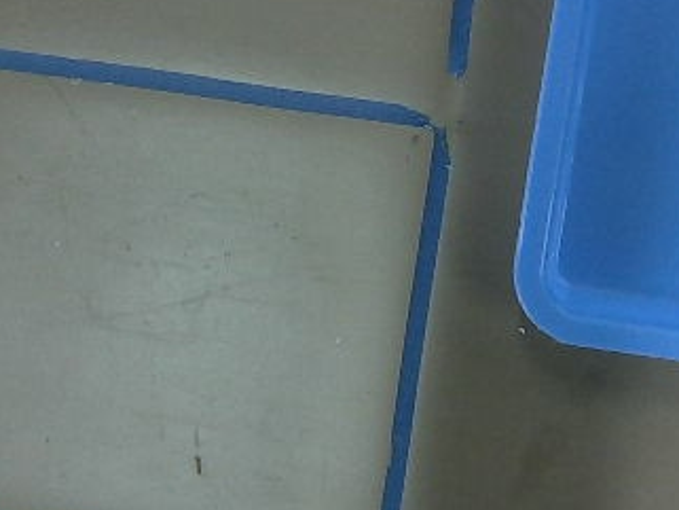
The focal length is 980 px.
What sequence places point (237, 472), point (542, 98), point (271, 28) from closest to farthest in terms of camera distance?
point (542, 98) → point (271, 28) → point (237, 472)

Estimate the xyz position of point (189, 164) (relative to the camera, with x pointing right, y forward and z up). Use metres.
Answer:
(-0.077, 0.512, 0.047)

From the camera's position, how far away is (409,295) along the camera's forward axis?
512mm

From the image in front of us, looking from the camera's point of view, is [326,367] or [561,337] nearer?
[561,337]

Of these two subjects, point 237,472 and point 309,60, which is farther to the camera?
point 237,472

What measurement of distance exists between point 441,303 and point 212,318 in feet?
0.391

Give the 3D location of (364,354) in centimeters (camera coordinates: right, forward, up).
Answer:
(1.4, 51.9, -5.2)

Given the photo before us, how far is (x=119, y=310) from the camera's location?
0.527m

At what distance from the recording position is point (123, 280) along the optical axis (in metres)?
0.524

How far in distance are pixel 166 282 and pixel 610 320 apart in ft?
0.749

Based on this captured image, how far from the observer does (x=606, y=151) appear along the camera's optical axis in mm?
489

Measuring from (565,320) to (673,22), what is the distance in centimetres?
16.1

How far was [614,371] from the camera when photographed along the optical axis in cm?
50.8

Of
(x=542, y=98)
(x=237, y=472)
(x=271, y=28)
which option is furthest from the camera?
(x=237, y=472)

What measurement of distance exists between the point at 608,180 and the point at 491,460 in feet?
0.525

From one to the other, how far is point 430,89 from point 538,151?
0.068m

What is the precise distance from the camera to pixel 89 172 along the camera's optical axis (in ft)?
1.697

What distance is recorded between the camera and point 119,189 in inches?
20.36

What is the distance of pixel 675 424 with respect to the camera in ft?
1.672

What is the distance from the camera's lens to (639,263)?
19.56 inches

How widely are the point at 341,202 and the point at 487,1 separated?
0.127 m

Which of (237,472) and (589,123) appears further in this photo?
(237,472)

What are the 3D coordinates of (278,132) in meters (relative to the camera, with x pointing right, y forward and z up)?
(-0.031, 0.505, 0.063)
